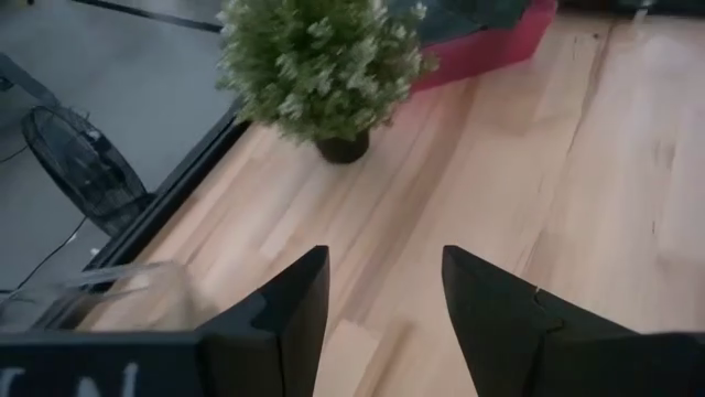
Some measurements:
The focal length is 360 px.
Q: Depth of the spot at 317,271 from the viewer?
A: 8.5 cm
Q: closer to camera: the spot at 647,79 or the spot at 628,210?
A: the spot at 628,210
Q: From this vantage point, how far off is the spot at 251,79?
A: 29.6 cm
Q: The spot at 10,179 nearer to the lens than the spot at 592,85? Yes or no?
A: no
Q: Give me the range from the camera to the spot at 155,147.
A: 172.4 cm
